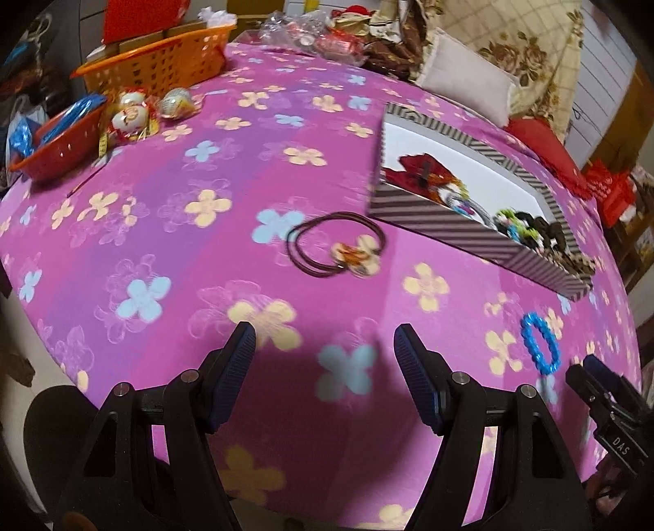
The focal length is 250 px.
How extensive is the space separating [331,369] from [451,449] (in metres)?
0.096

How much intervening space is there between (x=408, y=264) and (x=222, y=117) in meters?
0.292

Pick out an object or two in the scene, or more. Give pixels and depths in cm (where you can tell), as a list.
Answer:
- pale charm (337, 249): 17.6 cm
- box (449, 228): 19.1 cm
- orange basket (163, 61)
- red basket (57, 138)
- bracelet (539, 343)

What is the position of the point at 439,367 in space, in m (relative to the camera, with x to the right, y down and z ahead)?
(0.042, 0.037, 0.080)

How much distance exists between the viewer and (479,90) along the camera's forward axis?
2.117 feet

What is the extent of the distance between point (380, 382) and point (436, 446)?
6.0 cm

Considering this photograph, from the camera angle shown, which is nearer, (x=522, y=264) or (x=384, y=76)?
(x=522, y=264)

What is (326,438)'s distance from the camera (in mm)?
114

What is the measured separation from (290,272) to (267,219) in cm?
5.0

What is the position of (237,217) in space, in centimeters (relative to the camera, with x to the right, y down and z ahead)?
(-6.6, -3.8, 18.4)

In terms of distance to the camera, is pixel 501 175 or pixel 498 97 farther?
pixel 498 97

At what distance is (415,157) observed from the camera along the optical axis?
0.857ft

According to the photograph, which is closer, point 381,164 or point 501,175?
point 381,164

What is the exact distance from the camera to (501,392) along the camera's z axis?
6.5 centimetres

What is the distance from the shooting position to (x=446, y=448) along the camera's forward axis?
0.046 meters

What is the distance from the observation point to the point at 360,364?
0.140 meters

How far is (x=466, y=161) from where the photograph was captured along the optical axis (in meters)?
0.318

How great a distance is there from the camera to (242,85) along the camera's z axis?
0.351 meters
